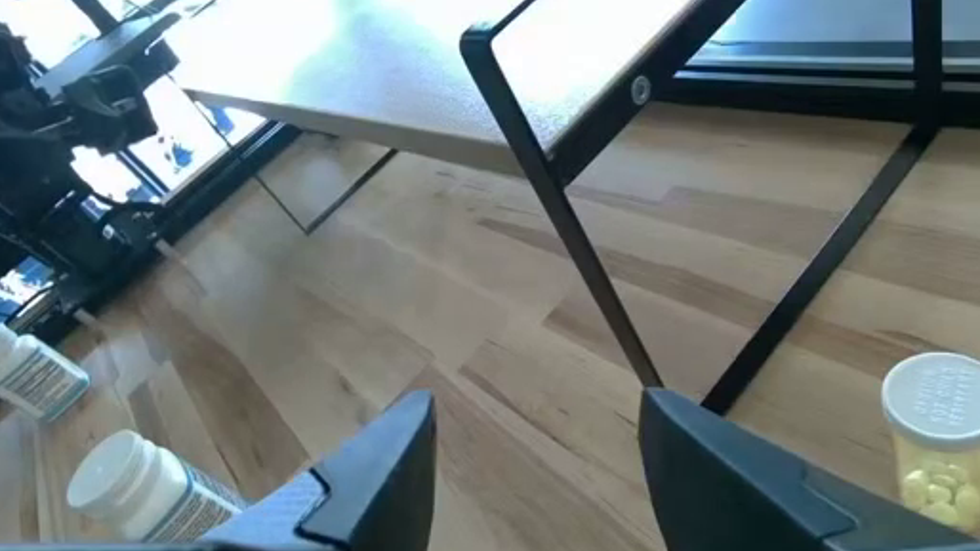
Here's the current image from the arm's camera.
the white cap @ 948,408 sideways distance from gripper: Right by 4 inches.
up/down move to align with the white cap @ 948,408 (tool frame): Down by 1 inch.
